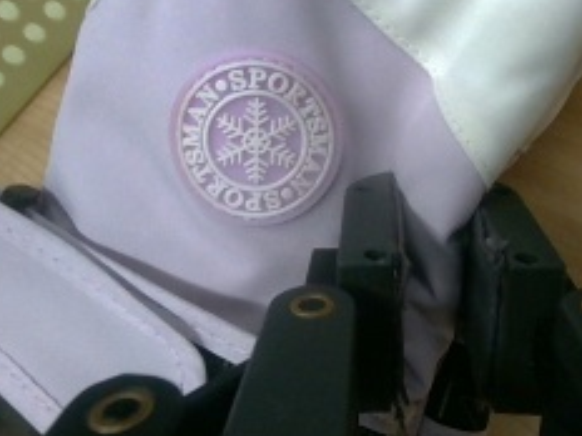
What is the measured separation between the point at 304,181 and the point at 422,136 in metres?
0.022

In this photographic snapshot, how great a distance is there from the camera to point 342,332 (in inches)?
2.59

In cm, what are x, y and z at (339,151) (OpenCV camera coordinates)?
(0.9, -1.2, 9.5)

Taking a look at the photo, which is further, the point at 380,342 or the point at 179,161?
the point at 179,161

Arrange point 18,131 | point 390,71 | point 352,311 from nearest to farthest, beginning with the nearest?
point 352,311 < point 390,71 < point 18,131

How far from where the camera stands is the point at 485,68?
85 mm

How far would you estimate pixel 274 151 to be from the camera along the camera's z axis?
9.5 centimetres

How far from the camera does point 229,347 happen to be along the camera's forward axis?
0.303ft

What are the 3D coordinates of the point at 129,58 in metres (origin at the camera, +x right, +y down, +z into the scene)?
(-0.028, -0.028, 0.099)

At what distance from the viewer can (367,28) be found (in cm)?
9.2

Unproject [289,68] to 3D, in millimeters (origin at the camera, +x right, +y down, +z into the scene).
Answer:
(0, -25, 91)

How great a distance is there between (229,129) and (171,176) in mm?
14

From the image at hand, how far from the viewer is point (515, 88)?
8.3cm

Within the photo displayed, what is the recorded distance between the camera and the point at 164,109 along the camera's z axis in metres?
0.098

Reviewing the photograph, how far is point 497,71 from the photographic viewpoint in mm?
84

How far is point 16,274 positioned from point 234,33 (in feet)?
0.192

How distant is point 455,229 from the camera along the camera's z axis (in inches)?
3.68

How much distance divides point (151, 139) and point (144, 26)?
1.9cm

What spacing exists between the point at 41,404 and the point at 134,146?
4.7 centimetres

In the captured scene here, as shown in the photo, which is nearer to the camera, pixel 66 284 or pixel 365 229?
pixel 365 229

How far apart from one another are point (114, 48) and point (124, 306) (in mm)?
45

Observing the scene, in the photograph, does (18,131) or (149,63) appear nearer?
(149,63)

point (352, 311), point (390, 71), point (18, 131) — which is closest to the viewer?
point (352, 311)
